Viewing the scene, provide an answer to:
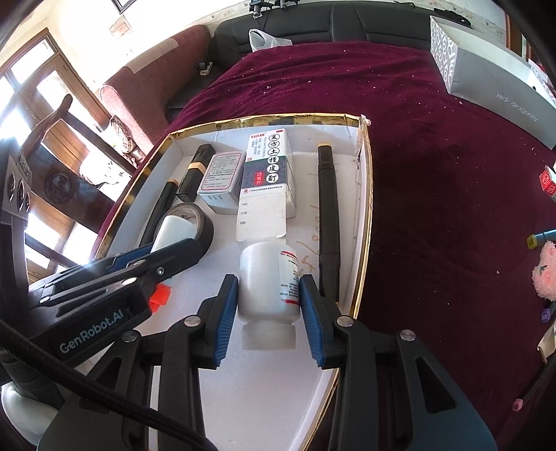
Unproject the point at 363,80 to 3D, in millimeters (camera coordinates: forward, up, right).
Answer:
(248, 229, 150)

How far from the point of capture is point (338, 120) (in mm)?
165

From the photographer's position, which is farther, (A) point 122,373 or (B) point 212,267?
(B) point 212,267

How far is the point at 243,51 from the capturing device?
102.4 cm

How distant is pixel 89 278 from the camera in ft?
0.363

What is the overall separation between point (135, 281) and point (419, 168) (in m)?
0.229

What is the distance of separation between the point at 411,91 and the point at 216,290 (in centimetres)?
35.8

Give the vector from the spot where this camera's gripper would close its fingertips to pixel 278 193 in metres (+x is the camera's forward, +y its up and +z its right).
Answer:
(0.016, 0.060, 0.007)

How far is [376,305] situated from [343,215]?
0.232 ft

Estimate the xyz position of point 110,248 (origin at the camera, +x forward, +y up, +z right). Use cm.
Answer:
(18.5, -2.2, -16.8)

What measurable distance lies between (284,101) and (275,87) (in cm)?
5.8

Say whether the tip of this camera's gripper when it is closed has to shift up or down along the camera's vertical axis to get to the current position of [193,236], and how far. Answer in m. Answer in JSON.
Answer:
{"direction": "up", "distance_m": 0.030}

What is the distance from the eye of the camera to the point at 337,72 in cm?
27.4

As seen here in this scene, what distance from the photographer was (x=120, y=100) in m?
0.789

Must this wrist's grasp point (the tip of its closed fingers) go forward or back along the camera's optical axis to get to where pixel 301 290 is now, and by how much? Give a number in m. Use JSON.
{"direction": "back", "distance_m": 0.020}

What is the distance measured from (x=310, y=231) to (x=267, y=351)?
9.4 cm

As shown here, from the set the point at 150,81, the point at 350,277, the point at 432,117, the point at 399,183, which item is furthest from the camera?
the point at 150,81

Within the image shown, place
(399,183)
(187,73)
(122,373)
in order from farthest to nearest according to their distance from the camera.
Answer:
(187,73) → (399,183) → (122,373)

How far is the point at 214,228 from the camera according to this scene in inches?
7.49

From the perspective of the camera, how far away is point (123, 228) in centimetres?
19.9

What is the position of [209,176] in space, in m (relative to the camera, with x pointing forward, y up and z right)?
(0.175, 0.044, -0.049)

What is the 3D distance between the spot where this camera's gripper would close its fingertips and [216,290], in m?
0.053

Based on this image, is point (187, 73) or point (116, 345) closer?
point (116, 345)

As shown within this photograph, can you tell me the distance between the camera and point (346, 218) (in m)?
0.152

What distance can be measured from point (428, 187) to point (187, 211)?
223 mm

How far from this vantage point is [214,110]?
30.8 cm

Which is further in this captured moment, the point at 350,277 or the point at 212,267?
the point at 212,267
